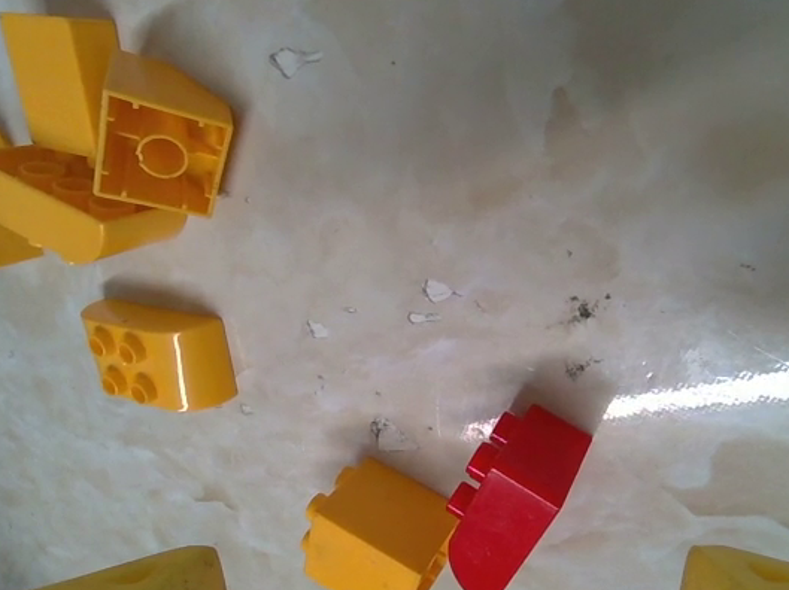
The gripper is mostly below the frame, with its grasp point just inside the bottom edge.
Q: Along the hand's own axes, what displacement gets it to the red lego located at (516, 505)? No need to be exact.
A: 0.02m to the right, 0.02m down and 0.04m forward
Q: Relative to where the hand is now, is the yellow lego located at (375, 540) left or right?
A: Left
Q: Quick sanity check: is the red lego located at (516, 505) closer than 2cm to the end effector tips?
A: No
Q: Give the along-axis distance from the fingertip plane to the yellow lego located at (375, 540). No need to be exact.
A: Approximately 0.06m
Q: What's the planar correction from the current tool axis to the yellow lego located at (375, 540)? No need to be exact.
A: 0.02m to the left and 0.05m down
